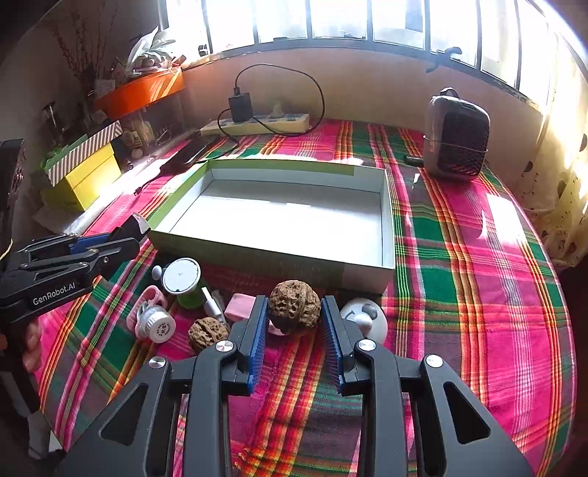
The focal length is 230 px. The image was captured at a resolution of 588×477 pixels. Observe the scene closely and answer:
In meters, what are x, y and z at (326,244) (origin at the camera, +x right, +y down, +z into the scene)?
(0.033, -0.001, 0.216)

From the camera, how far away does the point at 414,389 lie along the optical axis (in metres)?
0.06

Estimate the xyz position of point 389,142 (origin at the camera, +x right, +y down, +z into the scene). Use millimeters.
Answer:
(196, -210, 393)

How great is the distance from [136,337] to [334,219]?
23.3cm

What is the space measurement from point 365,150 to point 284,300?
1.136ft

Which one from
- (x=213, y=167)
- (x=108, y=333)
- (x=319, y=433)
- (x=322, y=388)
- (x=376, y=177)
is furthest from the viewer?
(x=213, y=167)

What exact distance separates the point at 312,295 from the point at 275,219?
5.75 inches

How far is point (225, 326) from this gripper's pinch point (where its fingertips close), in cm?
6.3

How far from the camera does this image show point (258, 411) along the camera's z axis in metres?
0.12

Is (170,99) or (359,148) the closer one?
(359,148)

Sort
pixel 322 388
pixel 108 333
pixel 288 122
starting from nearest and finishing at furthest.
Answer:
pixel 322 388, pixel 108 333, pixel 288 122

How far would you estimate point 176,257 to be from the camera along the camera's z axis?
220mm

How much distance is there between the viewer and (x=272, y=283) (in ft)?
0.63

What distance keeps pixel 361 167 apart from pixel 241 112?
1.144 ft

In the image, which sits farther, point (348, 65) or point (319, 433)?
point (348, 65)

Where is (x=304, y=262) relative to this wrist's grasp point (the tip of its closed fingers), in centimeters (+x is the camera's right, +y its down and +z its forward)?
(0.8, -2.4, 4.2)

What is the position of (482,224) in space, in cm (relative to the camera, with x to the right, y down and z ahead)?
(25.4, -3.0, 22.2)

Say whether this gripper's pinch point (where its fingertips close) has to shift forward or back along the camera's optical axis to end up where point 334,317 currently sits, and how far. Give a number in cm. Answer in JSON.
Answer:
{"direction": "back", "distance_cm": 3.2}

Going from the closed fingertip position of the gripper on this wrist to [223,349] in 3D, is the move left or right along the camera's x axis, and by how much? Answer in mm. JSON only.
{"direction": "left", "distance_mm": 27}

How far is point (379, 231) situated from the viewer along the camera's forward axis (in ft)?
0.73

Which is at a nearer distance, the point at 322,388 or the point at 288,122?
the point at 322,388

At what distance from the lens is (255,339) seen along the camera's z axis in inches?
3.36

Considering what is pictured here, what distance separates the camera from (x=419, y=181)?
0.951 feet

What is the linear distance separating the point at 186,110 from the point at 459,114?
2.270 ft

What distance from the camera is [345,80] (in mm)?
421

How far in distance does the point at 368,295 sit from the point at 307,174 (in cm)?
17.0

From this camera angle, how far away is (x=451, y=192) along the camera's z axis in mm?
269
